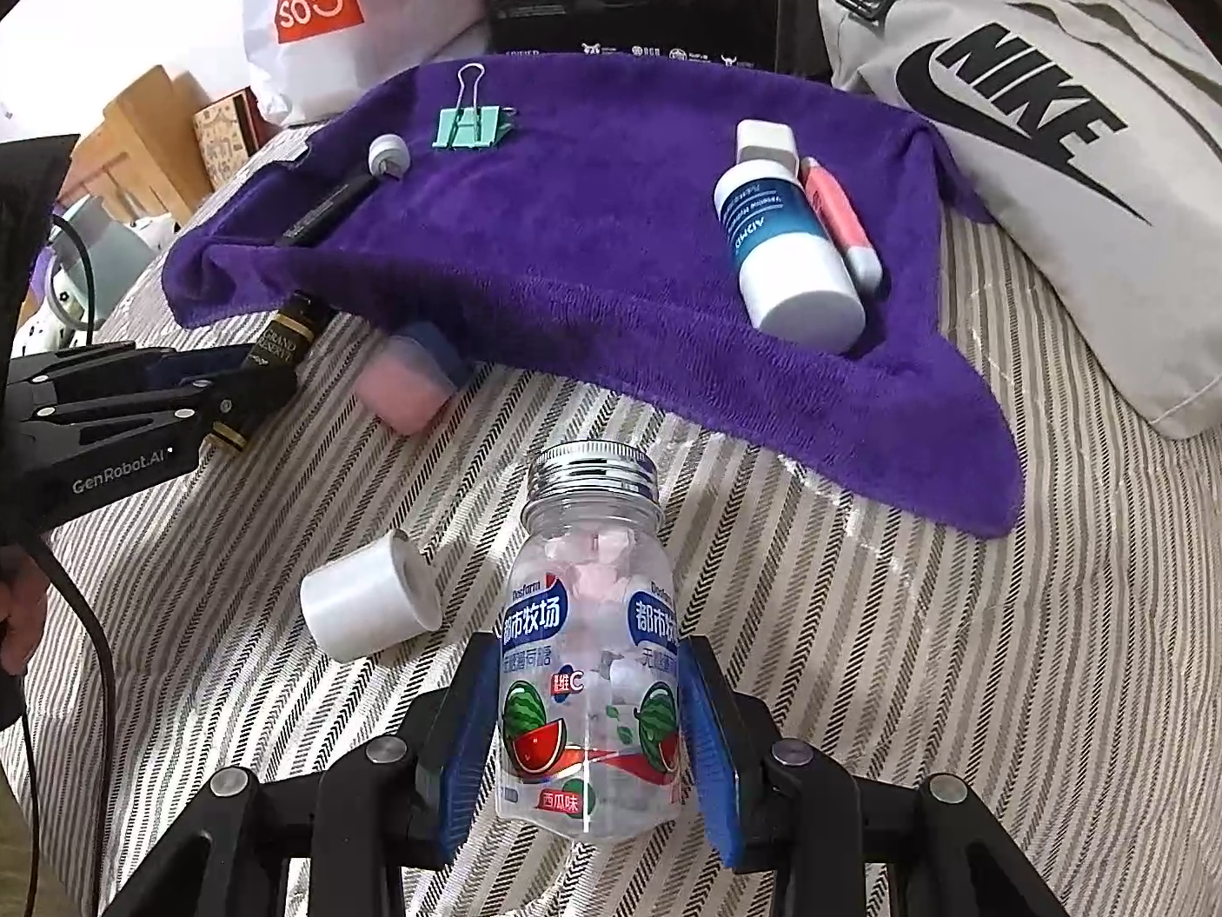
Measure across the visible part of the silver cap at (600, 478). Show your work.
Physical span ≈ 2.9 cm
Edges: (529, 481), (657, 477)
Span in pixels = √((657 − 529)² + (481 − 477)²) = 128 px
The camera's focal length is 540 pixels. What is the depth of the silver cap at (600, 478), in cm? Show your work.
Distance from the camera = focal length × physical span / span in pixels = 540 × 2.9 / 128 = 12.2 cm
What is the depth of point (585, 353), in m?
0.16
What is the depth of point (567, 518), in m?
0.11
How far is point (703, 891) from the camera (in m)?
0.11
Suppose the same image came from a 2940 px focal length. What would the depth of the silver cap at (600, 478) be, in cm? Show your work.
Distance from the camera = focal length × physical span / span in pixels = 2940 × 2.9 / 128 = 66.6 cm
